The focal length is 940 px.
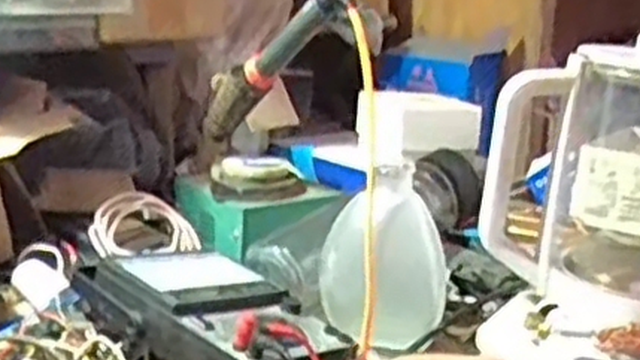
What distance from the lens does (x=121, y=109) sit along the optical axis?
0.956 meters

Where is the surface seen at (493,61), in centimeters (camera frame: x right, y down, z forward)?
(20.7, -14.1, 111.9)

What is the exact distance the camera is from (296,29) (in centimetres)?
68.9

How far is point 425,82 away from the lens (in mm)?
1119

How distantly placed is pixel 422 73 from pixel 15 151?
52.0 cm

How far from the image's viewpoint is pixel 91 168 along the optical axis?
90.3 centimetres

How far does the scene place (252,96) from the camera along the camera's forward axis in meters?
0.757

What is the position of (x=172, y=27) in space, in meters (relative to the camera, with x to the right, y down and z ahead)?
(-0.129, -0.133, 0.834)

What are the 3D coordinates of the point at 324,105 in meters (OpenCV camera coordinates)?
(0.006, -0.093, 1.172)

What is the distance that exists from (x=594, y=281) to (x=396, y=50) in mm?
550

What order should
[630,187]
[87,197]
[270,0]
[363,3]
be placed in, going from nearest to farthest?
[630,187] < [87,197] < [270,0] < [363,3]

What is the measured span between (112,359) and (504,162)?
11.86 inches

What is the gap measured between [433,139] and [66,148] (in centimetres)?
34.4

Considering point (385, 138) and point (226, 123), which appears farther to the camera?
point (385, 138)

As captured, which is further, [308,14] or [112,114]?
[112,114]

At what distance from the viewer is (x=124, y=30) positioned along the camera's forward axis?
0.808 m

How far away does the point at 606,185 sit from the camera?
2.509 feet

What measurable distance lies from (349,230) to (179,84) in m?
0.329

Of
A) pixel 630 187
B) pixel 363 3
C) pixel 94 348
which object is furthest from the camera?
pixel 363 3

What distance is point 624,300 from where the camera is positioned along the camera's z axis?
614 mm

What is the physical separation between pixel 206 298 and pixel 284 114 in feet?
1.099

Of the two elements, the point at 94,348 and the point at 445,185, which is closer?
the point at 94,348

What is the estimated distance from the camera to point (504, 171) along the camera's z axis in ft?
2.132
